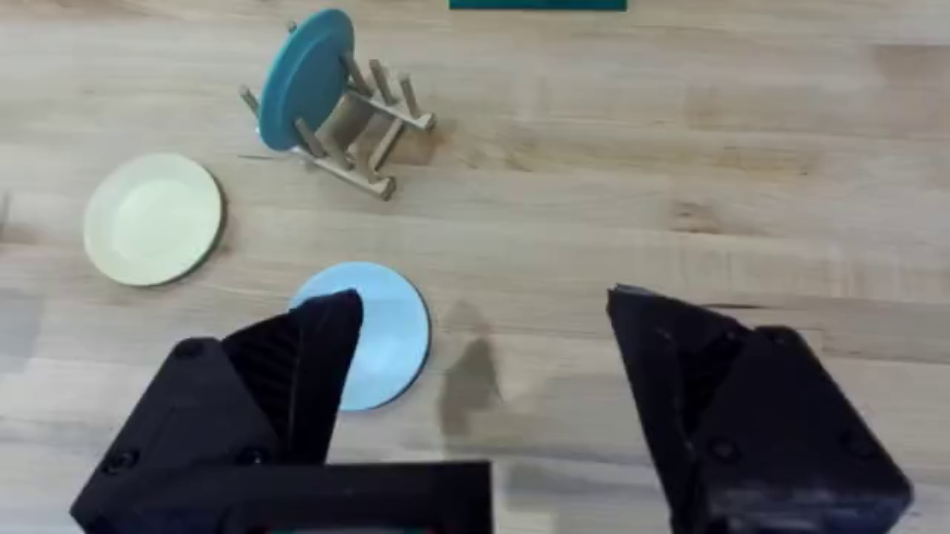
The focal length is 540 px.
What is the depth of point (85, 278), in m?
0.447
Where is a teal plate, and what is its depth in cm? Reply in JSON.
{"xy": [306, 79], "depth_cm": 38.4}
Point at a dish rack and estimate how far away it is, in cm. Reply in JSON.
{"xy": [354, 132], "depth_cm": 46.9}
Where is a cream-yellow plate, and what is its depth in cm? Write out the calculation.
Position in the image: (153, 218)
Opposite edges: (102, 272), (205, 169)
Size in pixels = √((205 - 102)² + (272 - 169)²) = 146 px
Actual size ≈ 11.7 cm
Distance from the camera = focal length × actual size / size in pixels = 540 × 11.7 / 146 = 43.3 cm
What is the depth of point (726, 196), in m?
0.439
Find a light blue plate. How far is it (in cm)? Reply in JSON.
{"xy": [373, 330], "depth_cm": 41.9}
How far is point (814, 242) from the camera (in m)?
0.427
